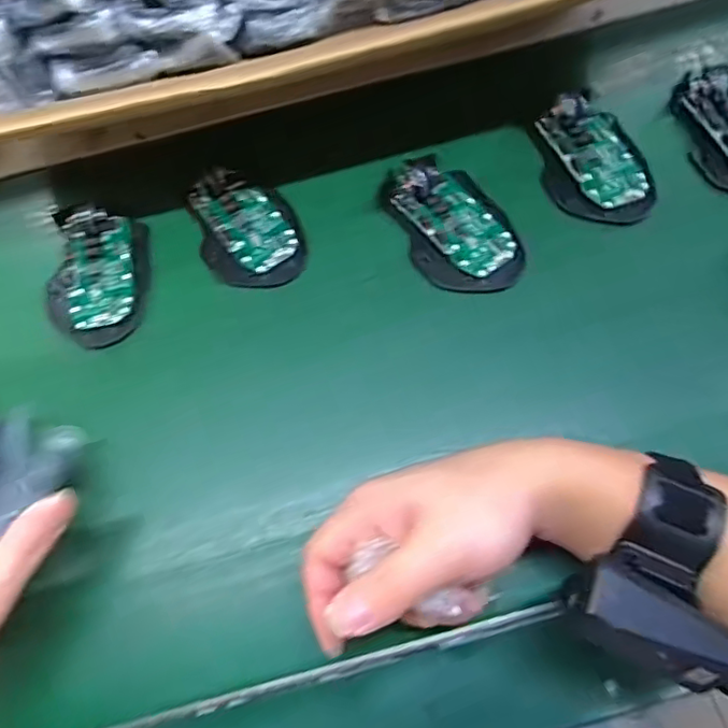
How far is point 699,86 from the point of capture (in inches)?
18.88

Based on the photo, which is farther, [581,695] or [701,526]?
[581,695]

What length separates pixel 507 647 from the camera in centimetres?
35.2

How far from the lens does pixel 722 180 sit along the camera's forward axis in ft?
1.533

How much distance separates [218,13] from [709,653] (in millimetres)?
445

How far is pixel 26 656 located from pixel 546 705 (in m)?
0.301

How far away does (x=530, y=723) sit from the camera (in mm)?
354

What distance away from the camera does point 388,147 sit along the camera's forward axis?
0.632 m

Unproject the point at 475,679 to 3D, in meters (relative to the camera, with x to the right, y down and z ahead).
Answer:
(0.056, 0.164, 0.352)

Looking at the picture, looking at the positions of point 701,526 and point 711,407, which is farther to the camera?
point 711,407

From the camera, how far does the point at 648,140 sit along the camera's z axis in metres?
0.484

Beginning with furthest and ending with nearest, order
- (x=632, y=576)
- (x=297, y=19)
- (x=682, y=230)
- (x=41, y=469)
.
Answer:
1. (x=682, y=230)
2. (x=297, y=19)
3. (x=41, y=469)
4. (x=632, y=576)

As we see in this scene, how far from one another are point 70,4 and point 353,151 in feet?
1.107

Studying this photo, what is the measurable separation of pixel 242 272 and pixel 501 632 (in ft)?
0.898

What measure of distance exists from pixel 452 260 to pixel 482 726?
10.80 inches

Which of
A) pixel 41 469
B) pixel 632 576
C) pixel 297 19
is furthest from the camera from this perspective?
pixel 297 19

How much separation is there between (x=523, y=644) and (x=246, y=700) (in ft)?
0.499

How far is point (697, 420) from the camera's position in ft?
1.596

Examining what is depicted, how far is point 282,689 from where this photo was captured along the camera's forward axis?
35.4 cm

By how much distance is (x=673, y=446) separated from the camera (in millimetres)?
505

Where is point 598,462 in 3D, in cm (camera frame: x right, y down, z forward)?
(11.1, 4.6, 32.2)

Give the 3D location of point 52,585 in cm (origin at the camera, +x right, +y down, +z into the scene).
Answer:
(-20.1, 14.1, 39.1)

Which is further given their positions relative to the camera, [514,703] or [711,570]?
[514,703]
